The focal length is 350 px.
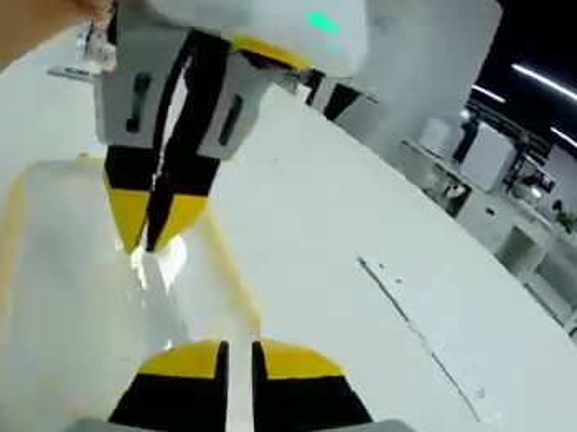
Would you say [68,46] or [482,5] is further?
[482,5]

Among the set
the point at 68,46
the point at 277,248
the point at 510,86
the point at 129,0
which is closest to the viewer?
the point at 129,0

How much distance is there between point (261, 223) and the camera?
44.8 cm

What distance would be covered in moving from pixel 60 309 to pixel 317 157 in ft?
2.40

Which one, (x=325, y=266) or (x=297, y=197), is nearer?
(x=325, y=266)

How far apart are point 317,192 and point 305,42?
559mm

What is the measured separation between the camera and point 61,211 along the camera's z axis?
0.28 metres

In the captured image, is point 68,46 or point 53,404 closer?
point 53,404

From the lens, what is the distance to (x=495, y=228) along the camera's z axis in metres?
2.07

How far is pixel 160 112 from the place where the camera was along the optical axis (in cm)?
14.1

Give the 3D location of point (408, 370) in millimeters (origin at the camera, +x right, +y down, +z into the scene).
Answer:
(127, 160, 322)

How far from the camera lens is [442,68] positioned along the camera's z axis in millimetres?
2836

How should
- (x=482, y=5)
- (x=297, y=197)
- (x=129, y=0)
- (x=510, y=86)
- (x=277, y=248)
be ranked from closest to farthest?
(x=129, y=0)
(x=277, y=248)
(x=297, y=197)
(x=482, y=5)
(x=510, y=86)

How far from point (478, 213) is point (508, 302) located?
5.868ft

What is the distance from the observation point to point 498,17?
9.172ft

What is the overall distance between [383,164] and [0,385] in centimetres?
121.0

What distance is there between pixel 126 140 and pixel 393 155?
10.583 ft

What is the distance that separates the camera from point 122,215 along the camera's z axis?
0.16 m

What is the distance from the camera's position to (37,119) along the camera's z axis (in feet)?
1.30

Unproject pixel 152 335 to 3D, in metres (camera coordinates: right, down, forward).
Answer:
(-0.095, 0.088, 0.227)

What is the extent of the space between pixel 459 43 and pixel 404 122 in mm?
1009

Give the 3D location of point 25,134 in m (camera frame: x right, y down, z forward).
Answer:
(-0.340, -0.103, 0.349)

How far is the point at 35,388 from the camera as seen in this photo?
0.475 ft
